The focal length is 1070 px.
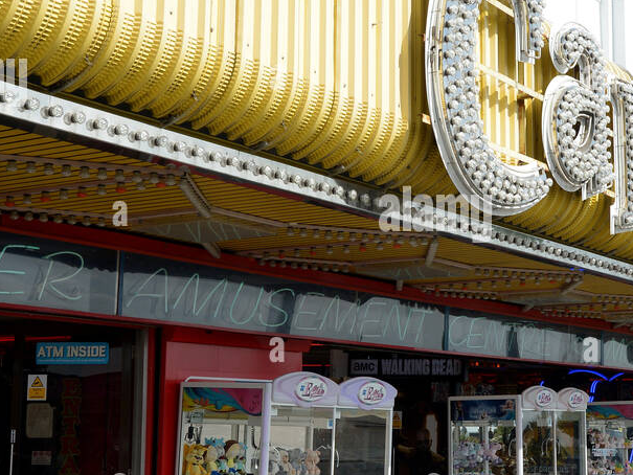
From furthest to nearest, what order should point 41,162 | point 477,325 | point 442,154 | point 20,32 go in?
point 477,325, point 442,154, point 41,162, point 20,32

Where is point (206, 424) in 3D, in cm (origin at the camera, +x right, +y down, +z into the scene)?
(-103, 177, 1022)

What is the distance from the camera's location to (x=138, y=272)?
939 cm

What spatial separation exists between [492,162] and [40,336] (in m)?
5.32

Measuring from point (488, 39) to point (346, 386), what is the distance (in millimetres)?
3748

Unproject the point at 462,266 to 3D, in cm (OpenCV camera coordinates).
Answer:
(154, 30, 1112)

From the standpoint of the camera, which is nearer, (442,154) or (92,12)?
(92,12)

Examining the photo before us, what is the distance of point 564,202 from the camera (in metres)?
10.1

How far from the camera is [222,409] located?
399 inches

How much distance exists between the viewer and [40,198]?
25.4 feet

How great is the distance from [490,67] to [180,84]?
3930 millimetres

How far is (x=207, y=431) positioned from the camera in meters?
10.2

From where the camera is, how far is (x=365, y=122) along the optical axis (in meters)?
7.62

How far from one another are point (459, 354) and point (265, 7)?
24.4 feet

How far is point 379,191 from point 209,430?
3382mm

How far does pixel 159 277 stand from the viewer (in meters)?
9.56

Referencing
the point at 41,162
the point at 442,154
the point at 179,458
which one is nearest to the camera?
the point at 41,162

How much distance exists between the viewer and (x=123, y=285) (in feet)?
30.4

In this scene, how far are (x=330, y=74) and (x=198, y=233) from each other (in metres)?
2.45

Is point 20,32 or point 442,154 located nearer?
point 20,32

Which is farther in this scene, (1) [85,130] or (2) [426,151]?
(2) [426,151]

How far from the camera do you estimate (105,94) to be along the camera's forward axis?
607 cm

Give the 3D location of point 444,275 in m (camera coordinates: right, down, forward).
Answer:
(1.42, 0.42, 11.77)
